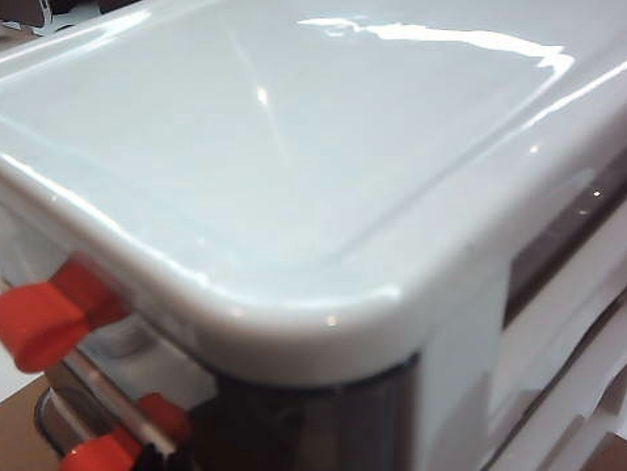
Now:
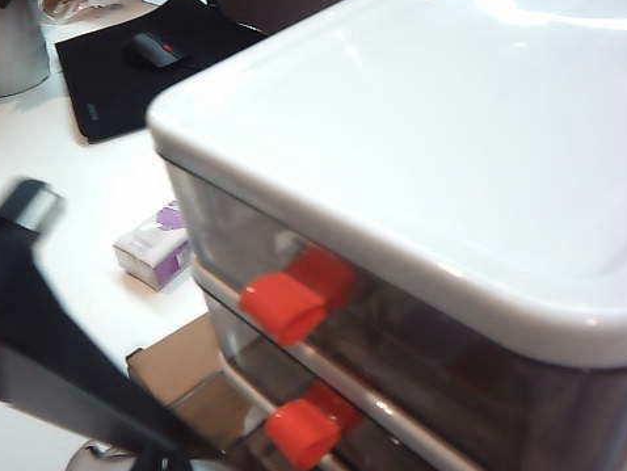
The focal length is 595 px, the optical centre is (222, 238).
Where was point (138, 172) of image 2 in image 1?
hidden
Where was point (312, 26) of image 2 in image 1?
[131, 16]
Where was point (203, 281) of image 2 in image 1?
hidden
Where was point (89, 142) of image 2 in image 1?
out of view
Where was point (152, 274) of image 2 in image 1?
hidden
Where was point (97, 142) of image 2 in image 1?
out of view
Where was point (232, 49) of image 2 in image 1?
hidden
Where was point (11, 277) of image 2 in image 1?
out of view
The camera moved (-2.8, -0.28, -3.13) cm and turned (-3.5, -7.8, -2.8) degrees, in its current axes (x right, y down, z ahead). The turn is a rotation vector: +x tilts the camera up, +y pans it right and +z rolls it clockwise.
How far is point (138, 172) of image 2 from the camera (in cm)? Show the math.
In image 1: hidden, so can't triangulate
Depth by eye: about 65.0 cm
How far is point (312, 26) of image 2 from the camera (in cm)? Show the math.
In image 1: (131, 16)
Lens distortion: small
Corrected for the turn = (131, 16) rotated by (3.5, 7.8, 2.8) degrees = (223, -26)
Shift in x = 223 - 312 = -89 px
Pixels from centre = 223 - 222 = 1 px
Depth = (focal length * move right - pixels from centre * move ahead) / shift = (595 * (-2.8) - 1 * (-3.13)) / (-89) = (-1666 - (-3.13)) / (-89) = -1662.87 / (-89) = 18.7 cm
